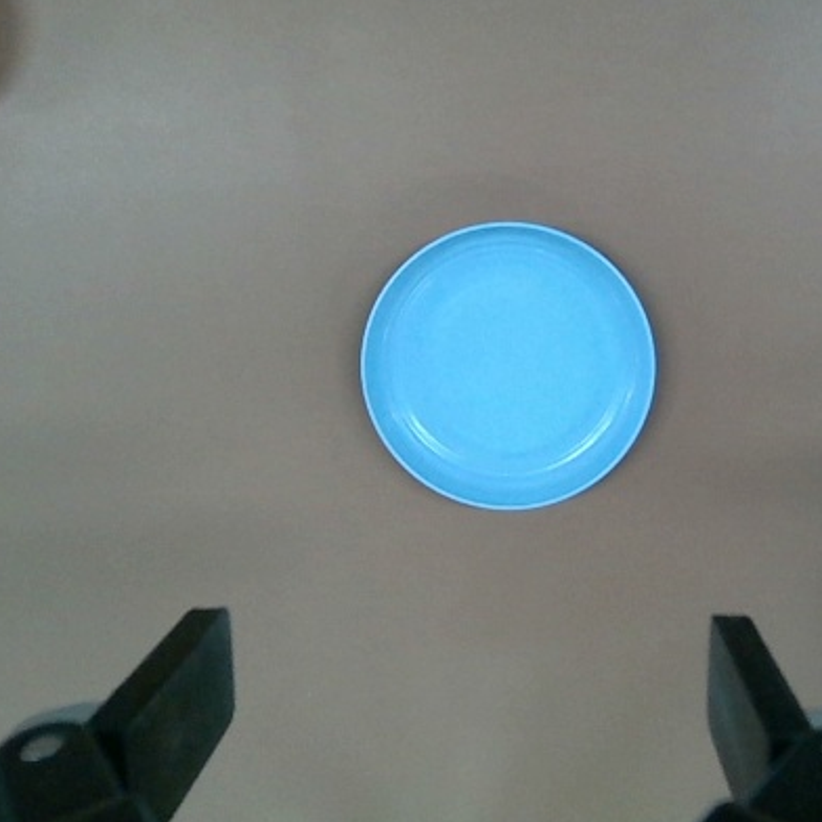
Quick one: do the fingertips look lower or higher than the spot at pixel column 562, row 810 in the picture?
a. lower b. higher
b.

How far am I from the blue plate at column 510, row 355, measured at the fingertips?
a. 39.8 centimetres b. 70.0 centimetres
a.

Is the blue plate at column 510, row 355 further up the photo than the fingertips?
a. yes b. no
a.

